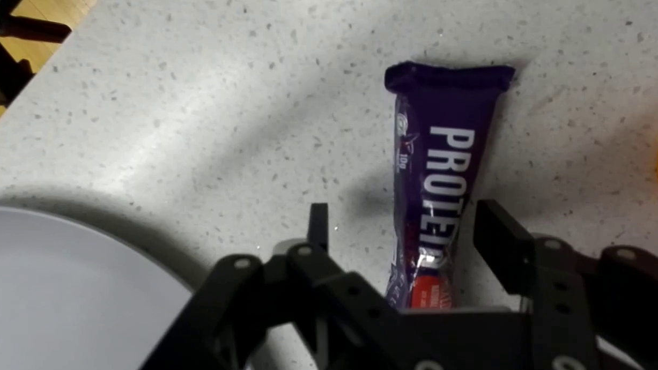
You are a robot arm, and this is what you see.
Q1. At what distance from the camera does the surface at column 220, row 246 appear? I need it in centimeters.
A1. Maybe 20.2 centimeters.

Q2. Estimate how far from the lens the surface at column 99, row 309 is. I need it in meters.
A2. Looks like 0.218 meters.

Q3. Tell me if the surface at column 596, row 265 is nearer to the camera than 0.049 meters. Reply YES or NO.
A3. NO

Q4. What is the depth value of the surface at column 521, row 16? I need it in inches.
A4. It's roughly 6.2 inches from the lens.

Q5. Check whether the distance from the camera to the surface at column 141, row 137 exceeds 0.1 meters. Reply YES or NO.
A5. YES

